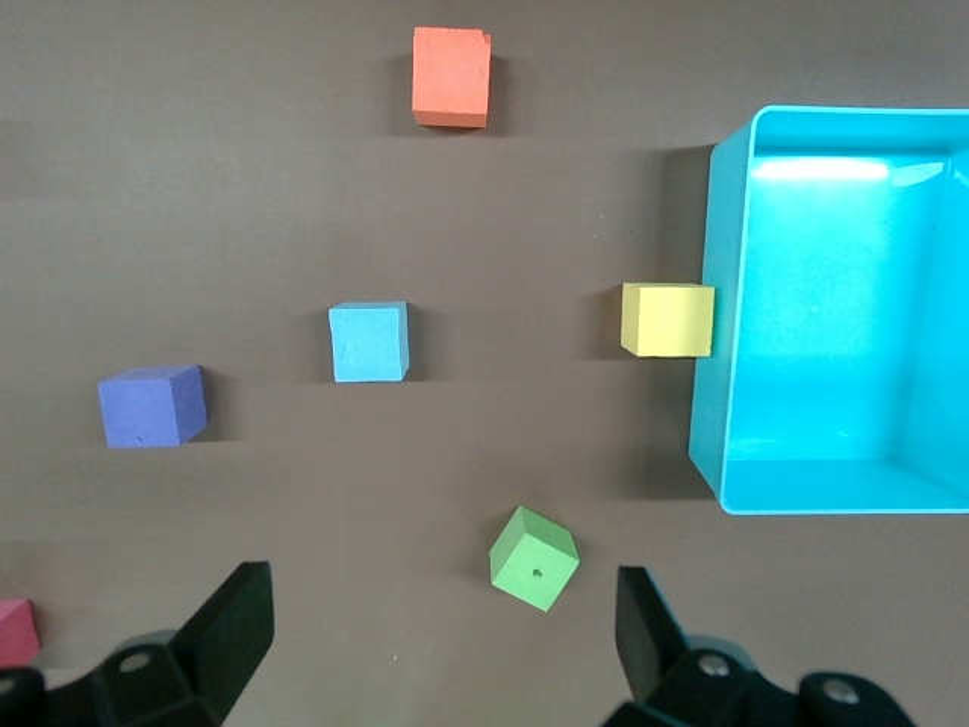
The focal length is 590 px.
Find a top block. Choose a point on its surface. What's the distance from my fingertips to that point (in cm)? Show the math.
Where the fingertips would meet: pixel (449, 579), depth ≈ 16.4 cm
Top block: pixel (451, 56), depth ≈ 45.1 cm
Forward = object depth - fingertip depth = 45.1 - 16.4 = 28.7 cm
Right of the fingertips ≈ -1.7 cm
Down from the fingertips ≈ -29.9 cm
Distance = sqrt(forward^2 + right^2 + down^2) = sqrt(28.7^2 + (-1.7)^2 + (-29.9)^2) = 41.5 cm
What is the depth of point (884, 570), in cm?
61.5
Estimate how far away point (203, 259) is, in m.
0.53
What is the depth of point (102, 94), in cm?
50.4
